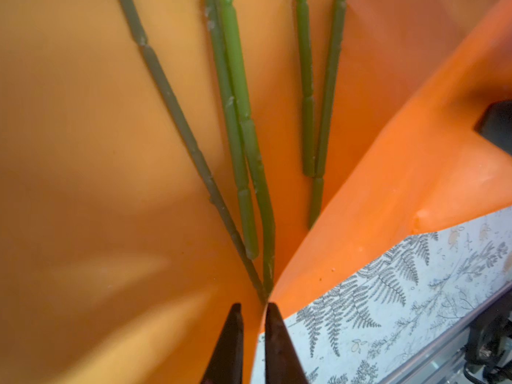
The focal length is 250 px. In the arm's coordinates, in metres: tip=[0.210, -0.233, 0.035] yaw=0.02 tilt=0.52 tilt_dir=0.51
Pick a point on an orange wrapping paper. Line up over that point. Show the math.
Orange wrapping paper: pixel (83, 279)
Going straight down, the gripper lands at: (228, 275)
Error right in the picture ≈ -0.056 m
Error up in the picture ≈ 0.016 m
Picture right, in the arm's axes = (cos(yaw), sin(yaw)) = (cos(0.02), sin(0.02)) = (1.000, 0.020)
Picture up, in the arm's axes = (-sin(yaw), cos(yaw)) = (-0.020, 1.000)
Move = error right * picture right + error up * picture up = -0.056 * (1.000, 0.020) + 0.016 * (-0.020, 1.000) = (-0.056, 0.015) m
Goal = tip + move = (0.210, -0.233) + (-0.056, 0.015) = (0.154, -0.218) m
Distance to move = sqrt((-0.056)^2 + 0.015^2) = 0.058 m
Lined up before the move (within 0.02 m)? 0.058 >= 0.02, so no
